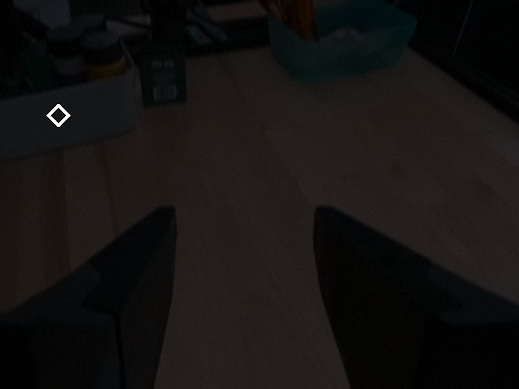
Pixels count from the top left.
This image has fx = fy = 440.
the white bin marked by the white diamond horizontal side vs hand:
left
